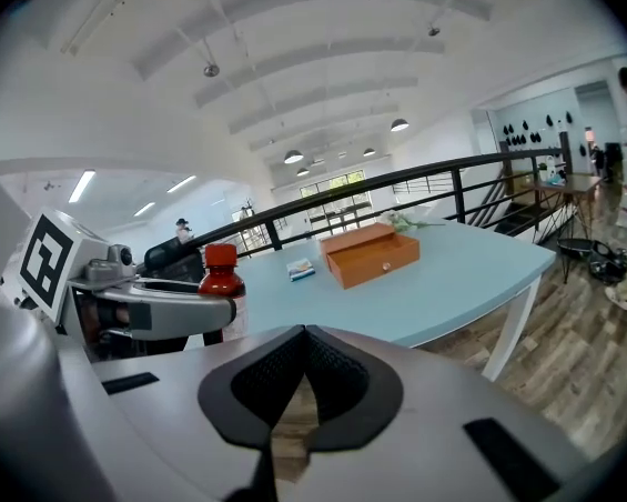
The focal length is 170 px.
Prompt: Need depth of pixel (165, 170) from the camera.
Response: Approximately 1.985m.

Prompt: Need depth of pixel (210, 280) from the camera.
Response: Approximately 0.127m.

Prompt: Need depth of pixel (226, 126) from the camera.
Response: Approximately 3.136m.

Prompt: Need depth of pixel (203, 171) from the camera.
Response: Approximately 2.836m.

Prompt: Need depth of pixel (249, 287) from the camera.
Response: Approximately 0.603m.

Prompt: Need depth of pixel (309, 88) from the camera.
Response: Approximately 2.782m.

